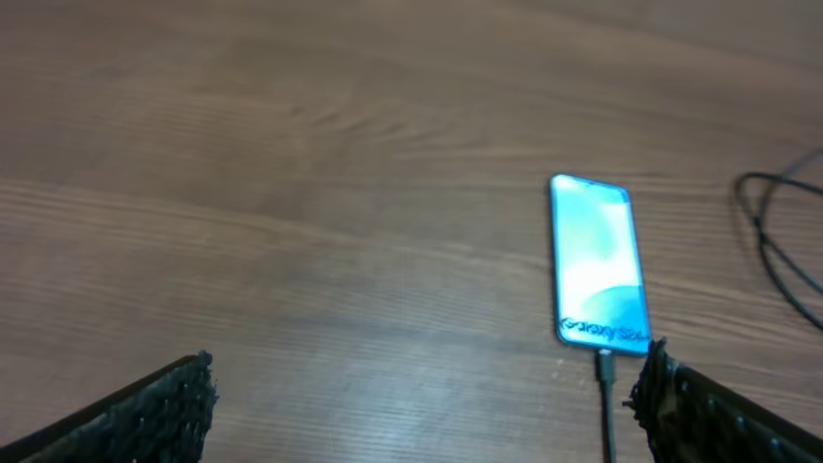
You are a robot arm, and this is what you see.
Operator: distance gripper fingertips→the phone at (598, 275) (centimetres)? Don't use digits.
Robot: Twenty-nine centimetres
